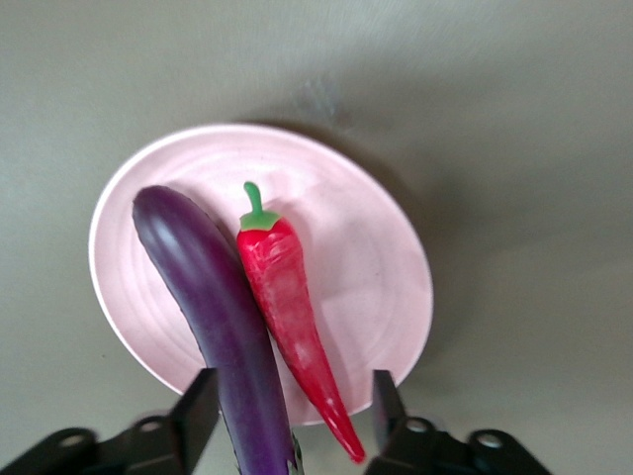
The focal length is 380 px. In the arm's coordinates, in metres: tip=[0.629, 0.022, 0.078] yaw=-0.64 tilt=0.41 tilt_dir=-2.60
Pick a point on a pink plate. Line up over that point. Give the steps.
Pink plate: at (375, 257)
Where the gripper would land: (316, 308)
Error right in the picture ≈ 0.031 m
Error up in the picture ≈ 0.025 m
Picture right, in the arm's axes = (cos(yaw), sin(yaw)) = (cos(-0.64), sin(-0.64)) = (0.802, -0.597)
Picture up, in the arm's axes = (-sin(yaw), cos(yaw)) = (0.597, 0.802)
Move = error right · picture right + error up · picture up = 0.031 · (0.802, -0.597) + 0.025 · (0.597, 0.802) = (0.040, 0.002) m
Target = tip + move = (0.629, 0.022) + (0.040, 0.002) = (0.669, 0.024) m
Distance to move = √(0.040² + 0.002²) = 0.040 m
Already lined up (within 0.02 m)? 0.040 ≥ 0.02, so no
